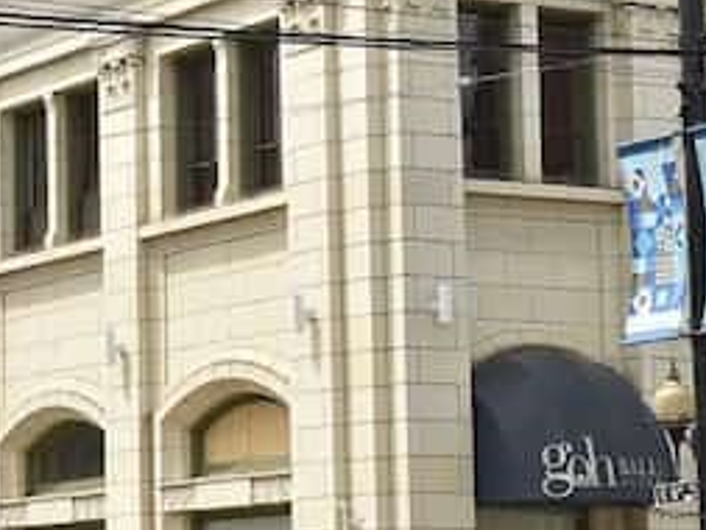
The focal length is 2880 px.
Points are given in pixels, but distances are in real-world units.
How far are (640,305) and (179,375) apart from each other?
26.6ft

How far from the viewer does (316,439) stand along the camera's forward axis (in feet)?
102

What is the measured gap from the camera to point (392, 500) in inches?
1196

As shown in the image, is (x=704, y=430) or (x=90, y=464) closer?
(x=704, y=430)

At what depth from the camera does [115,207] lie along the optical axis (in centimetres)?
3484

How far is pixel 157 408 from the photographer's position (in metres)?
34.1

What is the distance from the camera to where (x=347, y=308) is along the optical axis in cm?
3107

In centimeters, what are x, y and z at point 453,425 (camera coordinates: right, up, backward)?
(106, -170, -3059)

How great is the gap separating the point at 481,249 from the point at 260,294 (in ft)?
8.96

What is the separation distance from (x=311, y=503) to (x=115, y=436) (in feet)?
13.7

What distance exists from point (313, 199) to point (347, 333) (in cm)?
152

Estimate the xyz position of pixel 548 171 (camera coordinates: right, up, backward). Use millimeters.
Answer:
(2196, 1053, -32633)

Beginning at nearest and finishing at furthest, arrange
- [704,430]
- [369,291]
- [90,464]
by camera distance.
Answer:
[704,430] → [369,291] → [90,464]

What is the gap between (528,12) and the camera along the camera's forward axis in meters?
32.1

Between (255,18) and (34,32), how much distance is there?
4.72 m

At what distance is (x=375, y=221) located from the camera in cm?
3073

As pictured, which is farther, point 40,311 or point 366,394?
point 40,311

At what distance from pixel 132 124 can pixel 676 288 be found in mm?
9829

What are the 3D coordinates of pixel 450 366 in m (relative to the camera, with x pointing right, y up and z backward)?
(1.04, -1.08, -30.71)

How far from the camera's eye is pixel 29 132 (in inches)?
1480

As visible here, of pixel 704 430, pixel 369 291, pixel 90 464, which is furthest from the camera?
pixel 90 464

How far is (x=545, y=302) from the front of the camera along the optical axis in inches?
1253
